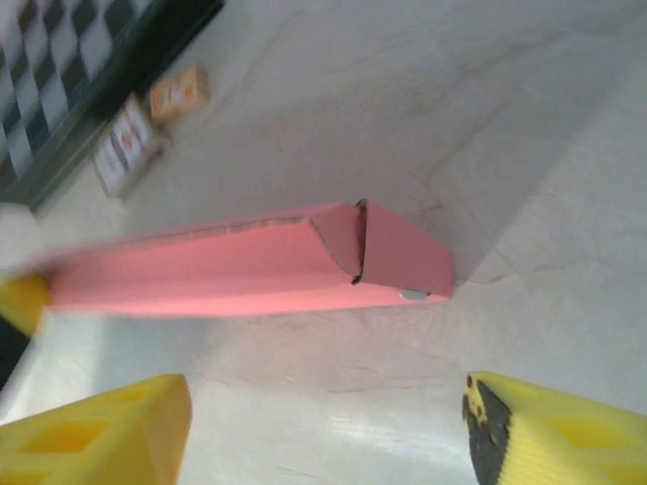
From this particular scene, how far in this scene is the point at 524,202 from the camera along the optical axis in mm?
219

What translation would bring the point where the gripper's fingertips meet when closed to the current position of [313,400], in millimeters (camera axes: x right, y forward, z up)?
(-5, 190, -77)

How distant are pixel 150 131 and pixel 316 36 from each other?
170mm

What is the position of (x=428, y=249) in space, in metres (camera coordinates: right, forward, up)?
(0.052, 0.190, -0.002)

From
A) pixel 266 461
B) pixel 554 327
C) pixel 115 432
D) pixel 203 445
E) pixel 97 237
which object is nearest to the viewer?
pixel 115 432

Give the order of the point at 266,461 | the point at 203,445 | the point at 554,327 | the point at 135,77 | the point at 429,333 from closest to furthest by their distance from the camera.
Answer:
the point at 554,327 < the point at 429,333 < the point at 266,461 < the point at 203,445 < the point at 135,77

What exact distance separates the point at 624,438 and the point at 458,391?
0.594ft

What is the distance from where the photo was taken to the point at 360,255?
0.423 ft

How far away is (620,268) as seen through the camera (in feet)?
0.644

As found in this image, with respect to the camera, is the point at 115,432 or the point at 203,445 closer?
the point at 115,432

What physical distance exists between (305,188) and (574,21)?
18.4cm

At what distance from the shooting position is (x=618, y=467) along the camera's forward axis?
0.188 ft

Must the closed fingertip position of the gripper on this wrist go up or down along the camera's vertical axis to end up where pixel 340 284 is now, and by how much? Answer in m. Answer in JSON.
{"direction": "up", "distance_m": 0.022}

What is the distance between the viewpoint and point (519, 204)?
0.721 feet

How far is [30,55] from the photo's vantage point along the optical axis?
420 mm

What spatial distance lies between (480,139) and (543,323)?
0.109 meters

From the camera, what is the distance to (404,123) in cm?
25.4

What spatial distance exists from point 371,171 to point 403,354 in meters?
0.120

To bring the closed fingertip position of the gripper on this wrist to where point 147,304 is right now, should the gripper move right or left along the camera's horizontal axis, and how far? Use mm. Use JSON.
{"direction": "left", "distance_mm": 85}

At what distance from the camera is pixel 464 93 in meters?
0.236

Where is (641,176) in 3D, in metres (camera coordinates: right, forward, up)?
(0.158, 0.193, 0.033)

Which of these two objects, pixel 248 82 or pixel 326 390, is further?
pixel 248 82

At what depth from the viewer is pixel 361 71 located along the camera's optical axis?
271mm

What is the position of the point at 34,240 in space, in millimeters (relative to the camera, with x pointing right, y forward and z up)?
(-352, 487, 4)

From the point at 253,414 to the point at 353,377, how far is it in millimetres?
96

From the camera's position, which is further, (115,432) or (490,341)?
(490,341)

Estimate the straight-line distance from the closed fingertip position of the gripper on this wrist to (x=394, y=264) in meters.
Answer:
0.071
